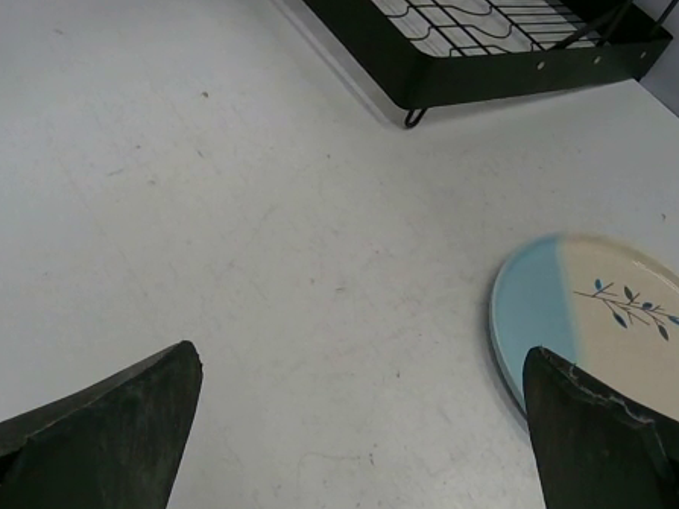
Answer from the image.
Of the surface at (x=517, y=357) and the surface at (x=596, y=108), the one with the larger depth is the surface at (x=596, y=108).
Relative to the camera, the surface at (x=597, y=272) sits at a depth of 44 cm.
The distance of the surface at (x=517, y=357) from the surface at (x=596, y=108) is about 37 cm.
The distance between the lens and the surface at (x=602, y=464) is 9 cm.
